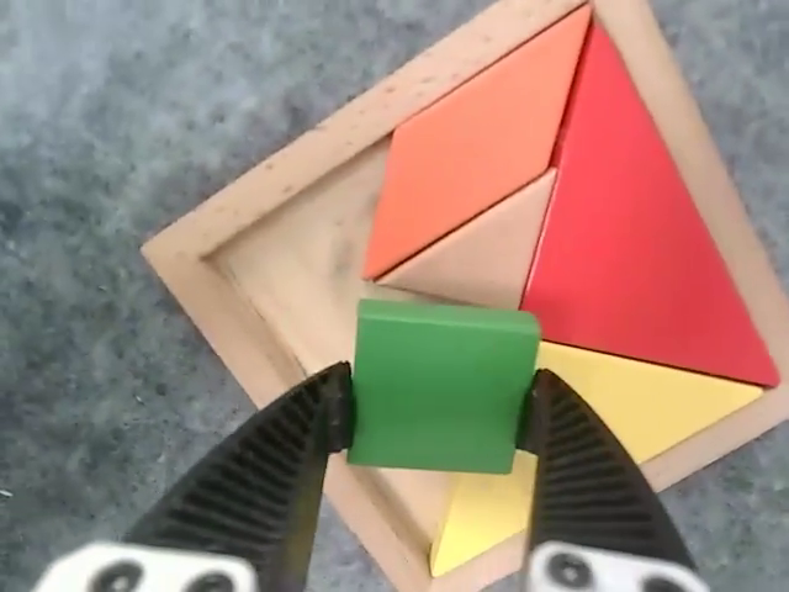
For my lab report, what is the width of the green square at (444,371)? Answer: The span of the green square at (444,371) from edge to edge is 3.6 centimeters.
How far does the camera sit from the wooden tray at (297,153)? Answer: In this image, the depth of the wooden tray at (297,153) is roughly 12.4 centimeters.
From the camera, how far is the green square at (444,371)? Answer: Seen from the camera, the green square at (444,371) lies at a depth of 11.7 centimeters.
